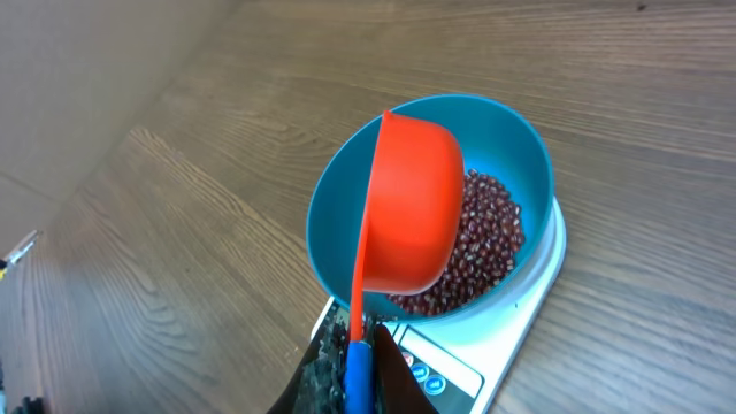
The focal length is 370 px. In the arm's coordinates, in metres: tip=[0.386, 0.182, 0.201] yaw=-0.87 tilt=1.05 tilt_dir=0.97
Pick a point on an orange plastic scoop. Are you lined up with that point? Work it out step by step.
Orange plastic scoop: at (415, 213)
Spot straight below the gripper: (490, 402)
Error right in the image ≈ 0.015 m (measured in the arm's xy plane; from this camera angle, the point appears left of the landing spot)
Error up in the image ≈ 0.037 m
Image right, in the arm's axes = (cos(yaw), sin(yaw)) = (cos(-0.87), sin(-0.87)) = (0.645, -0.764)
Image up, in the arm's axes = (-sin(yaw), cos(yaw)) = (0.764, 0.645)
Move = error right × image right + error up × image up = 0.015 × (0.645, -0.764) + 0.037 × (0.764, 0.645) = (0.038, 0.012) m
Target = tip + move = (0.386, 0.182) + (0.038, 0.012) = (0.424, 0.194) m
Distance to move = √(0.038² + 0.012²) = 0.040 m
Lined up (within 0.02 m)? 0.040 ≥ 0.02, so no
